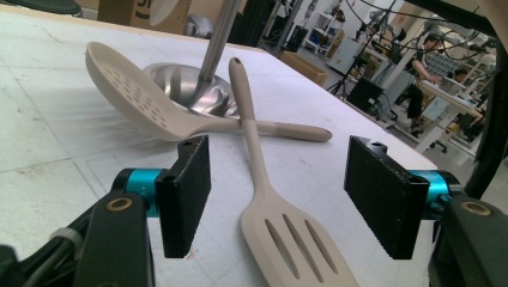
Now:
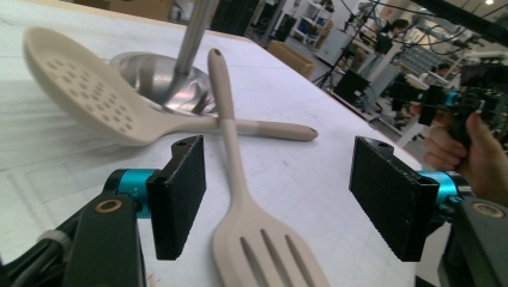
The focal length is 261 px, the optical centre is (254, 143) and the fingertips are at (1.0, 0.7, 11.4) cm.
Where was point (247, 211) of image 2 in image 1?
[269, 199]
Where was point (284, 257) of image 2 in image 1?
[305, 239]
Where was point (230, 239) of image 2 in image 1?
[256, 221]
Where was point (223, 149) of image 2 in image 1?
[246, 147]
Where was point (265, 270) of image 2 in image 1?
[289, 248]
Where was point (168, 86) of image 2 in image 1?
[193, 92]
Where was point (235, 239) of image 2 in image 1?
[260, 221]
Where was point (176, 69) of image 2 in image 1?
[200, 77]
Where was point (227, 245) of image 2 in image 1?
[253, 226]
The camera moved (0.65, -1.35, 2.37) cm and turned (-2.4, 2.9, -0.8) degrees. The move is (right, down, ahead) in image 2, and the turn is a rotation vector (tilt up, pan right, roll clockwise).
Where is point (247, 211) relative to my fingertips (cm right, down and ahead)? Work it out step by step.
In image 1: (269, 199)
Lens distortion: small
Corrected for the turn = (269, 199) rotated by (2.4, -2.9, 0.8) degrees = (255, 188)
Shift in y = 188 - 211 = -23 px
Pixels from centre = 188 - 143 = 45 px
Depth = (focal length * move down - pixels from centre * move ahead) / shift = (261 * (-1.35) - 45 * 2.37) / (-23) = (-352.35 - 106.65) / (-23) = -459 / (-23) = 20.0 cm
Right of the camera = (x - centre x) * depth / focal length = (247 - 254) * 20.0 / 261 = -0.5 cm
Down from the camera = (y - centre y) * depth / focal length = (211 - 143) * 20.0 / 261 = 5.2 cm
Offset = (right, down, depth) - fingertips = (-0.5, 5.2, 20.0) - (1.0, 0.7, 11.4) = (-1.5, 4.5, 8.6) cm
Between the fingers? no
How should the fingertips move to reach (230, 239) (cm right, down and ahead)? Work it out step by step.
In image 1: (256, 221)
Lens distortion: small
Corrected for the turn = (256, 221) rotated by (2.4, -2.9, 0.8) degrees = (242, 209)
Shift in y = 209 - 239 = -30 px
Pixels from centre = 209 - 143 = 66 px
Depth = (focal length * move down - pixels from centre * move ahead) / shift = (261 * (-1.35) - 66 * 2.37) / (-30) = (-352.35 - 156.42) / (-30) = -508.77 / (-30) = 17.0 cm
Right of the camera = (x - centre x) * depth / focal length = (230 - 254) * 17.0 / 261 = -1.6 cm
Down from the camera = (y - centre y) * depth / focal length = (239 - 143) * 17.0 / 261 = 6.3 cm
Offset = (right, down, depth) - fingertips = (-1.6, 6.3, 17.0) - (1.0, 0.7, 11.4) = (-2.6, 5.6, 5.6) cm
Between the fingers? no
